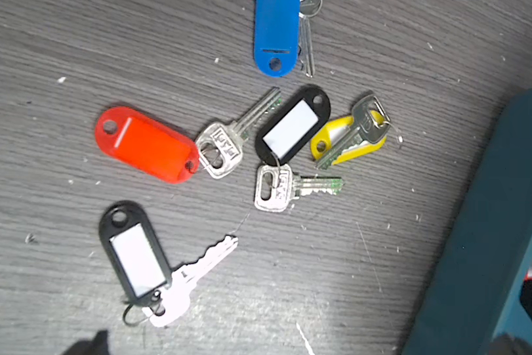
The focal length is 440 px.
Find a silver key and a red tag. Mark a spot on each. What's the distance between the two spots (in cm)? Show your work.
Silver key: at (220, 144), depth ≈ 22.0 cm
Red tag: at (132, 136), depth ≈ 20.2 cm
Gap in the image plane ≈ 3.8 cm
Depth gap = 22.0 − 20.2 = 1.8 cm
Straight-line distance = √(gap in the image plane² + depth gap²) = √(3.8² + 1.8²) = 4.2 cm
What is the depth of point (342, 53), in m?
0.245
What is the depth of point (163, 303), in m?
0.215
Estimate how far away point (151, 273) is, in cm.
20.9
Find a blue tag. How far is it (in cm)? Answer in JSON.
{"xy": [276, 24], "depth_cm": 22.2}
